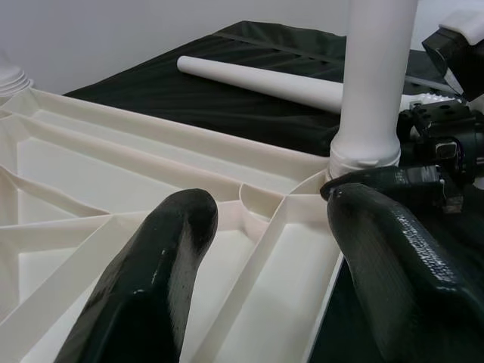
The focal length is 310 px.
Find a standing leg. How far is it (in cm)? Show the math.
Location: (374, 84)
Opposite edges: (343, 85), (402, 91)
Apparent size = √((402 - 343)² + (91 - 85)²) = 59 px
Actual size ≈ 3.7 cm
Depth = focal length × actual size / apparent size = 310 × 3.7 / 59 = 19.4 cm
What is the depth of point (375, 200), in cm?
8.1
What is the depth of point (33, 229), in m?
0.23
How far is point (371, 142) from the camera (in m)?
0.21
